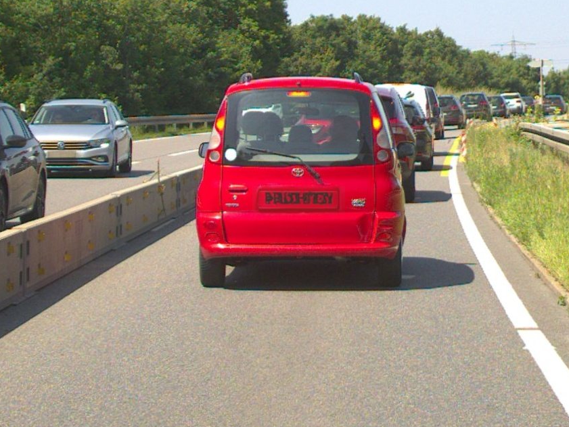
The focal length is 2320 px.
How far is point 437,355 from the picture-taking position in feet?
44.7

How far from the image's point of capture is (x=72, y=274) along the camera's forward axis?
18619 mm

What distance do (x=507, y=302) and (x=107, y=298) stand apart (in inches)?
118

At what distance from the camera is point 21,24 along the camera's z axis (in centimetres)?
7033

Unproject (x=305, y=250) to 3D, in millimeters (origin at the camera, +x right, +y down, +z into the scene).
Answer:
(158, 278, 17730)

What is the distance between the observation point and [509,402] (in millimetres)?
11712

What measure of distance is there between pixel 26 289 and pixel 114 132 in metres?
27.9

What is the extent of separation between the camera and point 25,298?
1646 centimetres

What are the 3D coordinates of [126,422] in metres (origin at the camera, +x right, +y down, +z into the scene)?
(-0.74, 0.97, 10.98)

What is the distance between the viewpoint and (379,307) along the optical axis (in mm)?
16816

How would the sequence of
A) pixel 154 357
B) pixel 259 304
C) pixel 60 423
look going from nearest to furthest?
pixel 60 423, pixel 154 357, pixel 259 304

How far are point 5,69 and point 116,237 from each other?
1972 inches

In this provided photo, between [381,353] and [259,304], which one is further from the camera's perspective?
[259,304]

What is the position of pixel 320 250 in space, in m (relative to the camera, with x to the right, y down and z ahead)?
(0.28, 0.28, 17.72)

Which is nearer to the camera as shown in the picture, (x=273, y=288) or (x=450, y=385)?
(x=450, y=385)

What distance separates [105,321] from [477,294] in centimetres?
339

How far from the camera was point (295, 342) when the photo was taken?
1443 centimetres

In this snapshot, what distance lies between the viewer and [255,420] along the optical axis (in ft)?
36.0

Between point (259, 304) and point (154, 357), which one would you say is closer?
point (154, 357)

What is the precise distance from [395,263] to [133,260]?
12.5 ft

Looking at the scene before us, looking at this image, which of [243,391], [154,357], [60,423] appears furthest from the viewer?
[154,357]

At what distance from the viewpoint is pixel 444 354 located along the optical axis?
13766 millimetres

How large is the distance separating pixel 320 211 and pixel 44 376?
537 cm
